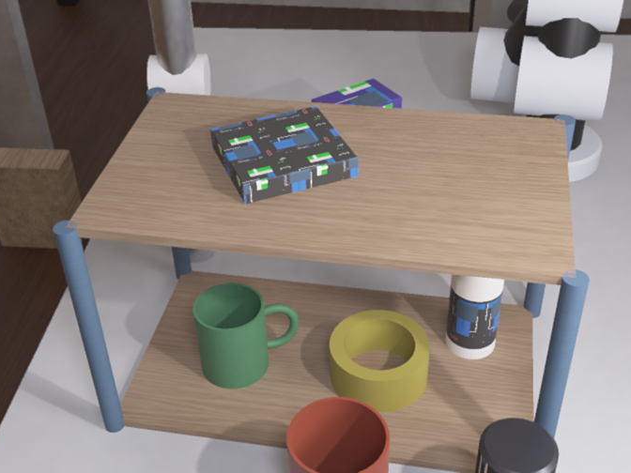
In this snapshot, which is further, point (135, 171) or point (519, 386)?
point (519, 386)

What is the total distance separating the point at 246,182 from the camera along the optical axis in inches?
30.44

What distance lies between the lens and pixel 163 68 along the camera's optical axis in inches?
49.11

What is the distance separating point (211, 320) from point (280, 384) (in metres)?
0.104

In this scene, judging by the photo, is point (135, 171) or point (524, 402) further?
point (524, 402)

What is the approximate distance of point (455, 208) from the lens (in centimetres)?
77.1

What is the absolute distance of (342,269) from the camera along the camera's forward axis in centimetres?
111.7

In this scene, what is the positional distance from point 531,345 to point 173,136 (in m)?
0.460

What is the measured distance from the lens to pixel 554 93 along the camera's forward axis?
1.186 metres

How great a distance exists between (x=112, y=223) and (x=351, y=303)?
0.373 m

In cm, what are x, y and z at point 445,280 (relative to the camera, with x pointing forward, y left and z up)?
(109.6, -16.2, -5.4)

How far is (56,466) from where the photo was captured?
88.5cm

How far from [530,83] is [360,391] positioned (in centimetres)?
52.3

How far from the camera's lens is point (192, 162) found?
84.0 centimetres

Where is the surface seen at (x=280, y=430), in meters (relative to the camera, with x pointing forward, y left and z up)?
(0.903, 0.036, -0.200)

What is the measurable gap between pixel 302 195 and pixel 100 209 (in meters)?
0.182

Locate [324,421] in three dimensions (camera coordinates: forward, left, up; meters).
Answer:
(0.815, -0.008, -0.172)

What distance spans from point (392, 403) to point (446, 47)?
87.9 centimetres

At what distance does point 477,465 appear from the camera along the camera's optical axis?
76.0 centimetres

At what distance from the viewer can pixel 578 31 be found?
3.819ft
